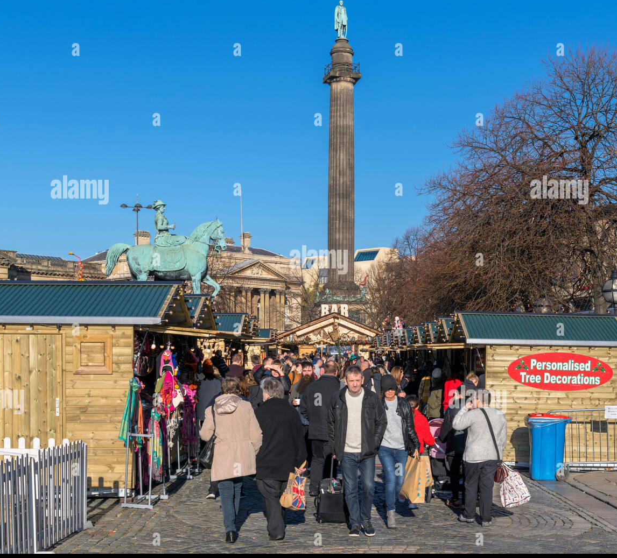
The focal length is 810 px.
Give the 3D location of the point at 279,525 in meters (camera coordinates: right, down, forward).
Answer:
(-0.33, 2.80, 9.17)

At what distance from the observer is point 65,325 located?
12315mm

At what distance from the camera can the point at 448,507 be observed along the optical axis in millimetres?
11365

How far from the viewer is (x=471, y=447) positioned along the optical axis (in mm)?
10115

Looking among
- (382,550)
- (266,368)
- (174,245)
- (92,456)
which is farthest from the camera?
(174,245)

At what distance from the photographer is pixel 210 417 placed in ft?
30.8

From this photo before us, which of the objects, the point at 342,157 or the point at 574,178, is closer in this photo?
the point at 574,178

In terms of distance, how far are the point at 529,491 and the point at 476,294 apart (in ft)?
41.6

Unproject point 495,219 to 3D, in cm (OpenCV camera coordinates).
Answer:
(549, -174, 2378)

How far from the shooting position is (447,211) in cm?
2586

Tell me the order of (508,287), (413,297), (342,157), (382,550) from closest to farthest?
(382,550) < (508,287) < (413,297) < (342,157)

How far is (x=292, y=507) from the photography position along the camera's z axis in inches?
369

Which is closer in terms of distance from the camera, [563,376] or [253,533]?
[253,533]

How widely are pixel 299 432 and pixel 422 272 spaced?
22.3m

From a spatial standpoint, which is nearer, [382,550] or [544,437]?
[382,550]

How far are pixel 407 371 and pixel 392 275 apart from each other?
41943 mm

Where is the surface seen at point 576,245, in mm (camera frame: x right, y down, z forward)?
(7625, -963, 22992)

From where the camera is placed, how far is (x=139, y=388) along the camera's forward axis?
11942mm

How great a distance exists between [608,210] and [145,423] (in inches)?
616

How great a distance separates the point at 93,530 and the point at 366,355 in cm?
3849

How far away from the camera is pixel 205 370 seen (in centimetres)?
1596

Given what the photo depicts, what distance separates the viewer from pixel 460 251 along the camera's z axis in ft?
80.8

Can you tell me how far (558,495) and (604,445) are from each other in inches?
130
